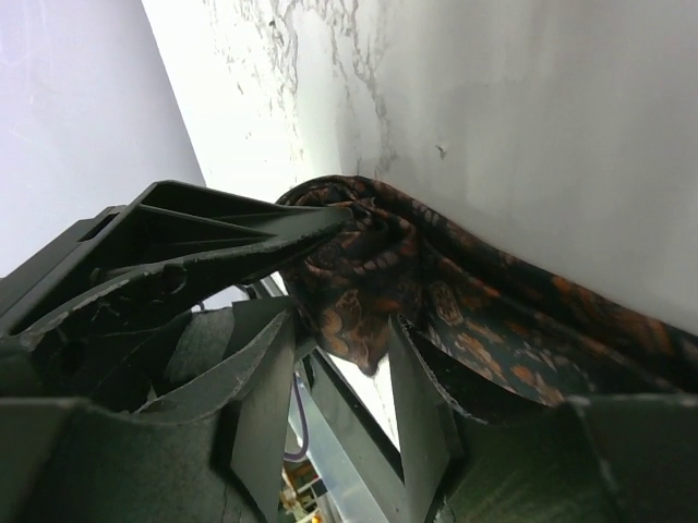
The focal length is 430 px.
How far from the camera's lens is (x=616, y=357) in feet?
0.311

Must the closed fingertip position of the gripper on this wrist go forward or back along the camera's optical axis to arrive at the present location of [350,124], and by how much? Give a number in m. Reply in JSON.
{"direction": "forward", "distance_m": 0.023}

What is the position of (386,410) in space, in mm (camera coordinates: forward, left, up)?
(285, -27, -99)

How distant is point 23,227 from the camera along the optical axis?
617 mm

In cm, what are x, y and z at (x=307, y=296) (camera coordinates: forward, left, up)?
(16.2, 1.5, -1.3)

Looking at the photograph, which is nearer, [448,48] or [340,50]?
[448,48]

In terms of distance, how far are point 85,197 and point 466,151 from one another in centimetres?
67.8

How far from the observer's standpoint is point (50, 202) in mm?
619

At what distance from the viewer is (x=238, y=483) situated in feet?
0.212

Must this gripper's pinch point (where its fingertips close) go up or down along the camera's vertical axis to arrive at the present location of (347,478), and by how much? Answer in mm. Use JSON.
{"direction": "down", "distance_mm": 260}

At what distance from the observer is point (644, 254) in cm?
8.4

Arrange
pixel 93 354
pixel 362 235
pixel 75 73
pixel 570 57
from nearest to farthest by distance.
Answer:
1. pixel 570 57
2. pixel 93 354
3. pixel 362 235
4. pixel 75 73

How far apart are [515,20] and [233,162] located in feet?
1.156

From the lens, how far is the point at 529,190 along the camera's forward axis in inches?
4.09

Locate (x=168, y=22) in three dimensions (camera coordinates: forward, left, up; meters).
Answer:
(0.421, 0.178, 0.240)

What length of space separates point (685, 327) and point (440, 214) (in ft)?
0.243

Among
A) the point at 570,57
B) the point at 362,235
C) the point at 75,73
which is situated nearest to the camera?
the point at 570,57

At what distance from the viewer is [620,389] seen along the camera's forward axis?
0.096 m

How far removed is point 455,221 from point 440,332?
45 mm

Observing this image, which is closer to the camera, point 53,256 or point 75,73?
point 53,256

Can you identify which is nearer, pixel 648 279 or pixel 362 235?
pixel 648 279

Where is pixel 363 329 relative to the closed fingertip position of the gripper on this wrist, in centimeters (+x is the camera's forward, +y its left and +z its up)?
(0.7, -0.8, -0.4)

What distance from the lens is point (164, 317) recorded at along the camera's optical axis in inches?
4.77

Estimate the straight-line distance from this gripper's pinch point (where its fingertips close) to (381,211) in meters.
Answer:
0.044

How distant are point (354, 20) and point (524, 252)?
0.093 m

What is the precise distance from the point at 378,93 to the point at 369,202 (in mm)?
42

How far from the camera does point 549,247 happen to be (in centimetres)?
10.5
